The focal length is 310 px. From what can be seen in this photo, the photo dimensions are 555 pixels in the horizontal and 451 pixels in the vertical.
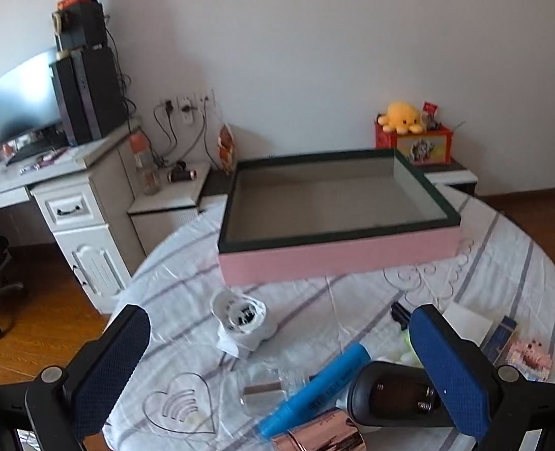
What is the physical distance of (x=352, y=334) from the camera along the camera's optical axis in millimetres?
280

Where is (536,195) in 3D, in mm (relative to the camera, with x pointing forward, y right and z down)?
(1642, 1832, -197)

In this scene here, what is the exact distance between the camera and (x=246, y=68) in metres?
1.255

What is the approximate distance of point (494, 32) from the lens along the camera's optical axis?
111.4 centimetres

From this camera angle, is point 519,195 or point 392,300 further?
point 519,195

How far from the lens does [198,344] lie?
0.285 metres

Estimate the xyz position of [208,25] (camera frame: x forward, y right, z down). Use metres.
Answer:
(1.138, -0.299, -0.864)

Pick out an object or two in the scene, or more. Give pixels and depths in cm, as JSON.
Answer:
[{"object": "shiny rose-gold cylinder", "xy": [319, 447], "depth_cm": 16.2}, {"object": "blue marker", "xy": [315, 391], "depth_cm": 20.9}]

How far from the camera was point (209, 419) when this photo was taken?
0.217 m

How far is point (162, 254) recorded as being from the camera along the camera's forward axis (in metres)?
0.417

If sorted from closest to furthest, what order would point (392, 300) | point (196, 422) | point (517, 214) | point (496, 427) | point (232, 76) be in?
point (496, 427), point (196, 422), point (392, 300), point (232, 76), point (517, 214)

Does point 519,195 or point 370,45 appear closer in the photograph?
point 370,45

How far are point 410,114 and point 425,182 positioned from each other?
3.104 ft

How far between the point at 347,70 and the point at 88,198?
47.01 inches

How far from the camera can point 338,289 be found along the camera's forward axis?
1.095 feet

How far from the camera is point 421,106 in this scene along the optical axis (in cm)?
135.8

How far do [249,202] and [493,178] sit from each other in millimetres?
1761

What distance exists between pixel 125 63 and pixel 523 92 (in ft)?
7.034
